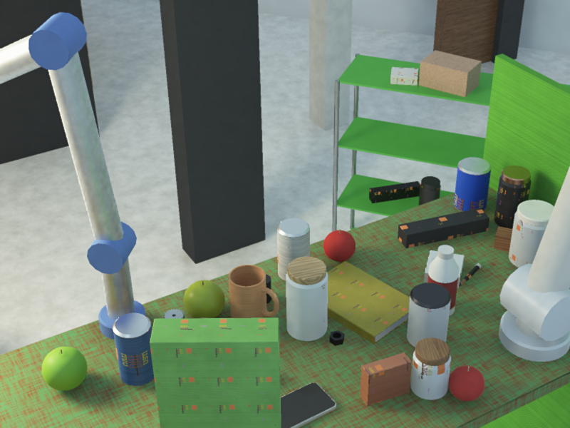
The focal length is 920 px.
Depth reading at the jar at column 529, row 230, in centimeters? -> Roughly 186 centimetres.
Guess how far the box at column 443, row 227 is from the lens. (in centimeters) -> Roughly 199 centimetres.
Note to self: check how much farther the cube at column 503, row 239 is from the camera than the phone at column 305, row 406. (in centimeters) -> Roughly 37 centimetres.
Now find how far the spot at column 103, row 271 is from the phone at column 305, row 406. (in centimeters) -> Roughly 44 centimetres.
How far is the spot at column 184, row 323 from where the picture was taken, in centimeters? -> Roughly 135 centimetres.
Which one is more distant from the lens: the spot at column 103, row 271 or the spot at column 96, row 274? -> The spot at column 96, row 274.
